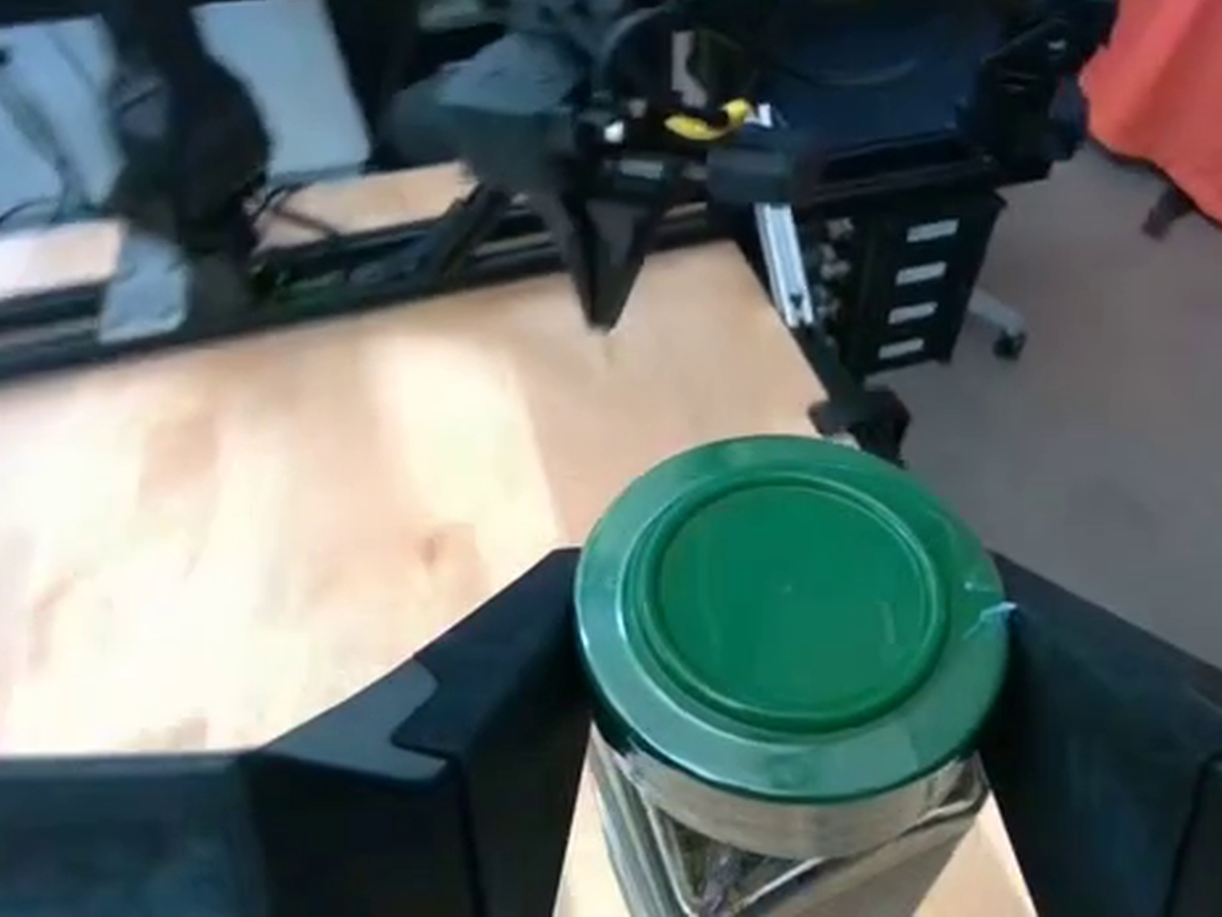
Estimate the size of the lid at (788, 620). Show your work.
Actual size ~ 4.3 cm
Edge pixels: (579, 620), (994, 620)
Apparent size = 994 - 579 = 415 px
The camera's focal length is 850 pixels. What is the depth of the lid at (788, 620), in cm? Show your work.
Depth = focal length * actual size / apparent size = 850 * 4.3 / 415 = 8.8 cm
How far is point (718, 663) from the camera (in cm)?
8.4
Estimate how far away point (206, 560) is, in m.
0.47
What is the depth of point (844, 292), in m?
0.74
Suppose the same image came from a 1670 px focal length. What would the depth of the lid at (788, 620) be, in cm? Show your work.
Depth = focal length * actual size / apparent size = 1670 * 4.3 / 415 = 17.3 cm
